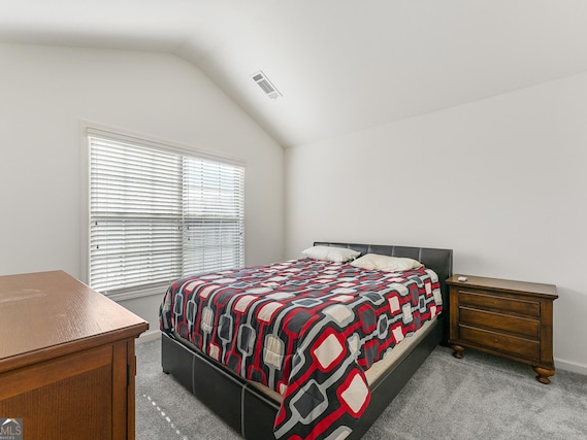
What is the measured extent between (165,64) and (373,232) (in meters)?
3.14

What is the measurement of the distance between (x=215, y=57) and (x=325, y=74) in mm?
1267

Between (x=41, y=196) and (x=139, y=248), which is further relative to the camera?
(x=139, y=248)

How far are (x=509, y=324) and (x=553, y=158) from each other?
1.51 metres

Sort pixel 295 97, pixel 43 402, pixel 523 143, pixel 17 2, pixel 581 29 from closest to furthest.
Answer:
1. pixel 43 402
2. pixel 17 2
3. pixel 581 29
4. pixel 523 143
5. pixel 295 97

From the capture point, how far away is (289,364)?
1.38 m

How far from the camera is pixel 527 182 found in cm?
266

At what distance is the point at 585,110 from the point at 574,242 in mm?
1119

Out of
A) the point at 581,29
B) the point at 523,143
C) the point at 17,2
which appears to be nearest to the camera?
the point at 17,2

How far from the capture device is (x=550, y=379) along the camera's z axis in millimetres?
2293

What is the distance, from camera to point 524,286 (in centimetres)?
245

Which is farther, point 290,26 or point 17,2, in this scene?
point 290,26

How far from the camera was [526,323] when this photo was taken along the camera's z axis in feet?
7.56

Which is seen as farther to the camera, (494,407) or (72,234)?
(72,234)

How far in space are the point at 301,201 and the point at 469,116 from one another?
2378 mm

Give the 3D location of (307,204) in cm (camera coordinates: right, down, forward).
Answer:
(22, -24, 435)

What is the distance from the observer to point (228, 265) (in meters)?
3.79

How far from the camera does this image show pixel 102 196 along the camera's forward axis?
8.58 ft

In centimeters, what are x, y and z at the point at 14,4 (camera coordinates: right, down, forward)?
(-177, -137, 174)

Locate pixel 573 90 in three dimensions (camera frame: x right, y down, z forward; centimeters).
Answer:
(240, -112, 248)

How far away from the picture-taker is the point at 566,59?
93.7 inches

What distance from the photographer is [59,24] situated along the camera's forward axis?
2.05 m

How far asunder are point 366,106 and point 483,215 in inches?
68.4
